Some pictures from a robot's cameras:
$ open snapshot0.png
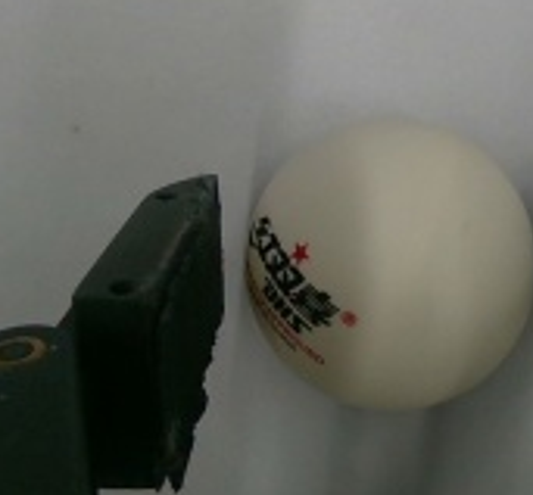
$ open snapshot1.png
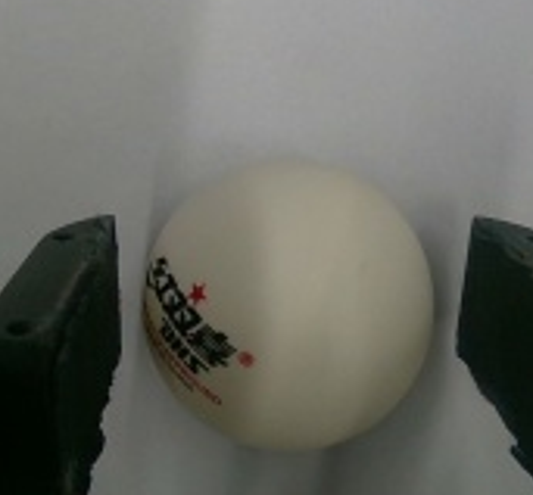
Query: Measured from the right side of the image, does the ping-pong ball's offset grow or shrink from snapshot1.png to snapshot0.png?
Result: Shrink
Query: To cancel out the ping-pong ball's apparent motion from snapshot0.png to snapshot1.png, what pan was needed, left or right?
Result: Left
